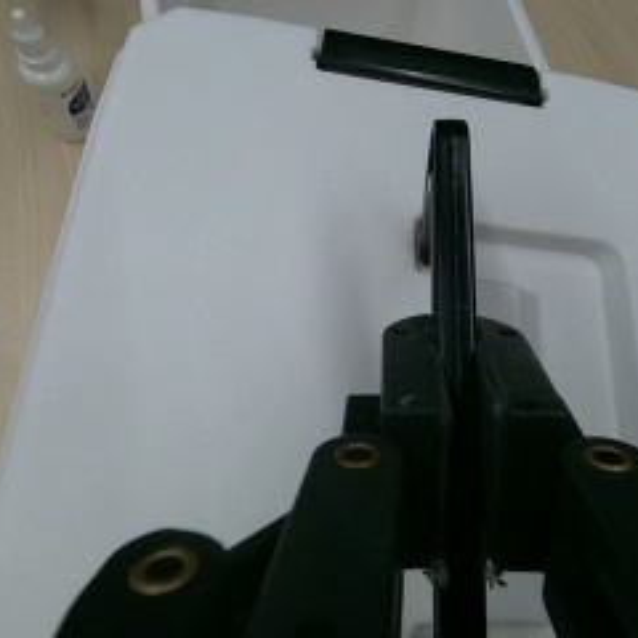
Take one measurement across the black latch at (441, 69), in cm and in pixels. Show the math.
Physical size ≈ 6.6 cm
Edge pixels: (318, 48), (540, 87)
Size in the image = sqrt((540 - 318)^2 + (87 - 48)^2) = 225 px
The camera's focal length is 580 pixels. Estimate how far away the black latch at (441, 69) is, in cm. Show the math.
Depth = focal length * physical size / size in the image = 580 * 6.6 / 225 = 17.0 cm
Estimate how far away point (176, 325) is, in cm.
10.7
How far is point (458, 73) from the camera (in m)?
0.166
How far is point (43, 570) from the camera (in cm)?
8.7
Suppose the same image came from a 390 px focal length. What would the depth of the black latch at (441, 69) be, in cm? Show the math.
Depth = focal length * physical size / size in the image = 390 * 6.6 / 225 = 11.4 cm
